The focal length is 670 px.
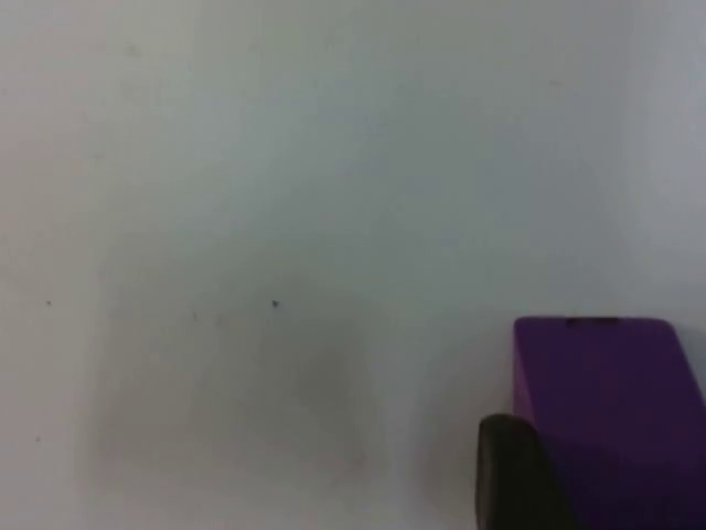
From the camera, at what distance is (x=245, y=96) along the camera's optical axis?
0.435ft

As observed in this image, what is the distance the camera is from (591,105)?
0.425 feet

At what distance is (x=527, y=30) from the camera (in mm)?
130

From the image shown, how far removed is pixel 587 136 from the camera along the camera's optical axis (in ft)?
0.425

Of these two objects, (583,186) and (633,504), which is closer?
(633,504)

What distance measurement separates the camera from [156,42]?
0.134m

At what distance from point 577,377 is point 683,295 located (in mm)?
30

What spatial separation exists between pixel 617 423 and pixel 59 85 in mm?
121

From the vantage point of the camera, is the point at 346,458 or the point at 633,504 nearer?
the point at 633,504

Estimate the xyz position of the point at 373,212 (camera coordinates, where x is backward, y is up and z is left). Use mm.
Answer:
(-131, 14, -4)

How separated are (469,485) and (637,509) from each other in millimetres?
35

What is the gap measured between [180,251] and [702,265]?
100 mm

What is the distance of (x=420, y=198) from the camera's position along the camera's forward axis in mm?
131

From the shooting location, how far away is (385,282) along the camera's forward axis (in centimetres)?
13.1

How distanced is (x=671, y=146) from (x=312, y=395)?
83mm

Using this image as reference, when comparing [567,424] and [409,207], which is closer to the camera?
[567,424]

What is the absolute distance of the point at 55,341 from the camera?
0.133 metres

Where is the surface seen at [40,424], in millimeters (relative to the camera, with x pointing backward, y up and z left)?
(-133, -27, 61)

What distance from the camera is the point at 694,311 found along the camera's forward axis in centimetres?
12.8

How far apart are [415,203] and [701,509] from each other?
70 millimetres

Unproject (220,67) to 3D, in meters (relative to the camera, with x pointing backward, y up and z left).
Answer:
(-0.133, 0.043, 0.026)
